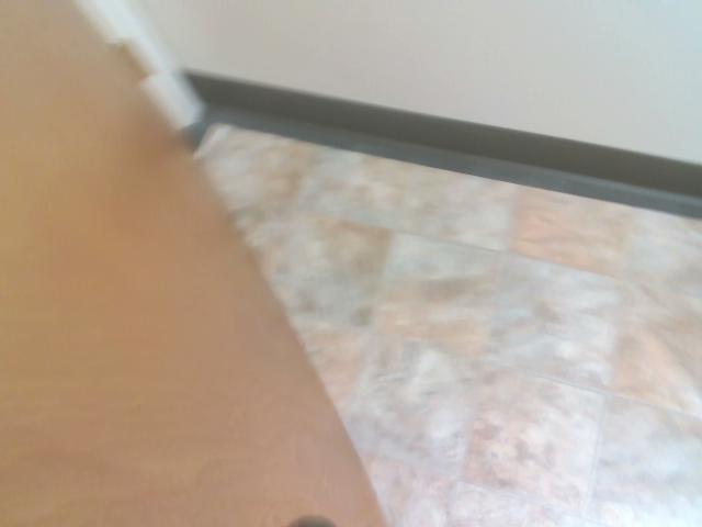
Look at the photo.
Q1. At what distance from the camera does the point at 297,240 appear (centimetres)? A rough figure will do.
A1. It's roughly 117 centimetres from the lens.

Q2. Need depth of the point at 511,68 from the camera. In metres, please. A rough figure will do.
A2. Around 0.99 metres.

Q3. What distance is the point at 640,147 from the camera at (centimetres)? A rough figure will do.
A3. The depth is 109 centimetres.

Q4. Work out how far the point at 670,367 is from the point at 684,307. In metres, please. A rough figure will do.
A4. About 0.10 metres apart.

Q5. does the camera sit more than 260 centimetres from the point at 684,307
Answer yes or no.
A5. no

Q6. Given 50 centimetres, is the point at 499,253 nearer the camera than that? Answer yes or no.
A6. no

